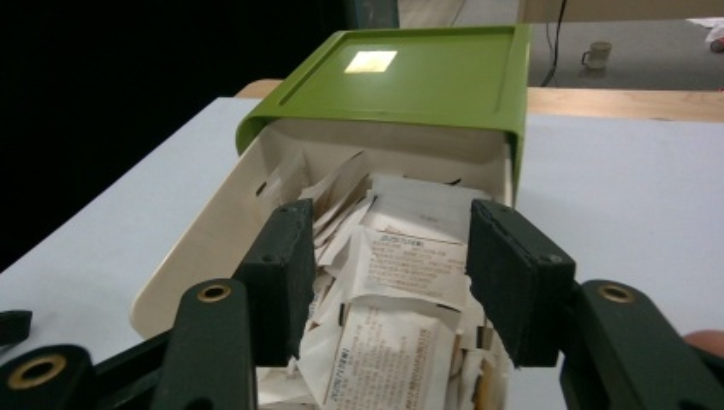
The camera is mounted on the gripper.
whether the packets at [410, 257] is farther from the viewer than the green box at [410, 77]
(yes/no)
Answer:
No
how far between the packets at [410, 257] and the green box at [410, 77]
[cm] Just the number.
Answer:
10.2
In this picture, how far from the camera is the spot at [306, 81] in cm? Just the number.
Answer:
22.7
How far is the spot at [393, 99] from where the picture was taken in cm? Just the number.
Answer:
19.3
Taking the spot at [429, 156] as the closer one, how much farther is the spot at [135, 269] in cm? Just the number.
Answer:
10.7
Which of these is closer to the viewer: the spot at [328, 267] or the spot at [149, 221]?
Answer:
spot at [328, 267]
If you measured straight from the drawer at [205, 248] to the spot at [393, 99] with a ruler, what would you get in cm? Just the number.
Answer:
11.8
